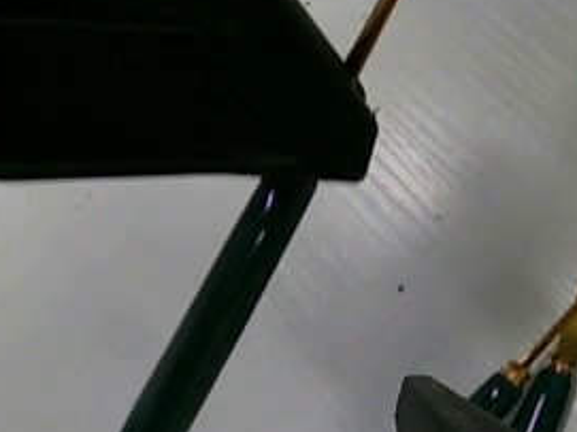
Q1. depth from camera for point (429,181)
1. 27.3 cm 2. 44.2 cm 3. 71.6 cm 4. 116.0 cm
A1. 1.

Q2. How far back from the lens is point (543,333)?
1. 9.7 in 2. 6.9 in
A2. 1.

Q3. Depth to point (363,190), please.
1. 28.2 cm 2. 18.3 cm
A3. 1.

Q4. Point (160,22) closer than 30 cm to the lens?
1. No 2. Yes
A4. 2.

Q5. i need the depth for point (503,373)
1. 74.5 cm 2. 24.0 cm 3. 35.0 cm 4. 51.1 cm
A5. 2.

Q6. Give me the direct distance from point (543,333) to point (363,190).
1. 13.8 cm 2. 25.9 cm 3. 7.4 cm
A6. 3.

